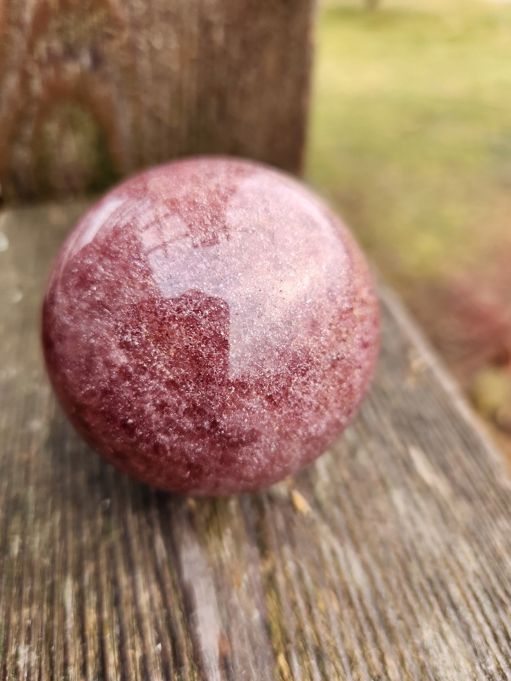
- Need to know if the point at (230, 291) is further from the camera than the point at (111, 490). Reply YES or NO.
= NO
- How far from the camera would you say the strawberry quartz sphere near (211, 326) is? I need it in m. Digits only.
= 0.110
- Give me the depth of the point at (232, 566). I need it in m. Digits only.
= 0.129
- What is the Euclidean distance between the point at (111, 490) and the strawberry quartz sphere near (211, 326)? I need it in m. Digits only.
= 0.051
